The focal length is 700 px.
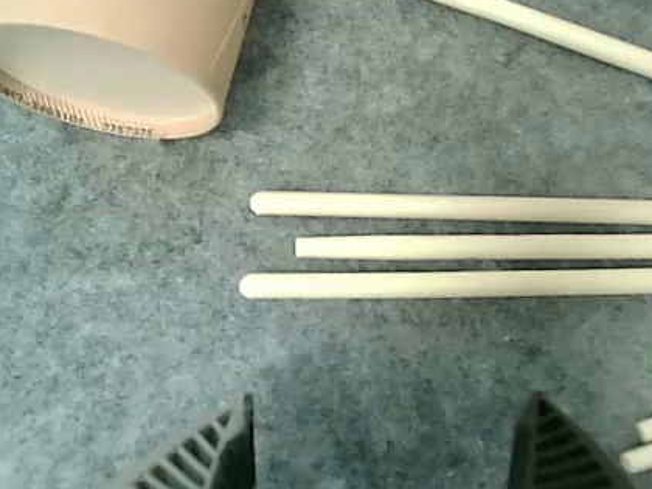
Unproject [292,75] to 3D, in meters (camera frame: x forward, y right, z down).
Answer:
(0.181, -0.009, -0.043)

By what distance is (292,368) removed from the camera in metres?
0.17

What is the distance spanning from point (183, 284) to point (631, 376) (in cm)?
11.0

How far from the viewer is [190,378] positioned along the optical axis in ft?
0.54

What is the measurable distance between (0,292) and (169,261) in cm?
4.1

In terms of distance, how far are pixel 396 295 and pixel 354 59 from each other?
0.06 m

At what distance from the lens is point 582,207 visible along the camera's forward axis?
6.86 inches

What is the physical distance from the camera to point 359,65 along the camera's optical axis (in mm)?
183

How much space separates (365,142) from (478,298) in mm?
48

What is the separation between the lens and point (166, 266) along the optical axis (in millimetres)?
170

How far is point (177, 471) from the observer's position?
10.3cm

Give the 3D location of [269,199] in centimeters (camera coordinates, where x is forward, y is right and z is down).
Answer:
(17.1, -1.4, -1.1)

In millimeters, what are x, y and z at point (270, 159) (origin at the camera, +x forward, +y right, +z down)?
(176, -14, -21)

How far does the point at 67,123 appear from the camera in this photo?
0.17m

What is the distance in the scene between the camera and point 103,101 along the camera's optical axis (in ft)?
0.55

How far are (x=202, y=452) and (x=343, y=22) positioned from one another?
0.12m

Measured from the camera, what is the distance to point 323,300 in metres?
0.17
